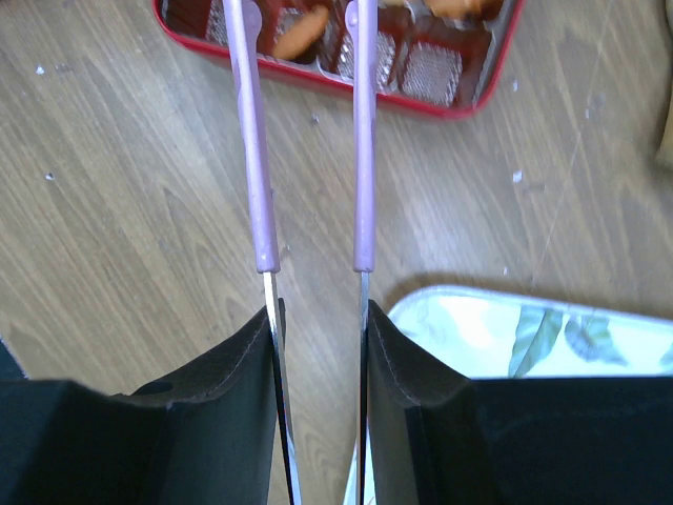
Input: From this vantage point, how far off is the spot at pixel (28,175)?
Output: 0.293 metres
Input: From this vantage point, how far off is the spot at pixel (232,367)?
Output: 0.087 metres
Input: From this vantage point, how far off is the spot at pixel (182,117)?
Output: 0.278 metres
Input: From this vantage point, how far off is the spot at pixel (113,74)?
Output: 0.274 metres
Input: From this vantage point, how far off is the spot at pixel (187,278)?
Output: 0.304 metres
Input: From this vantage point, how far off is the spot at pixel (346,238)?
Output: 0.290 metres
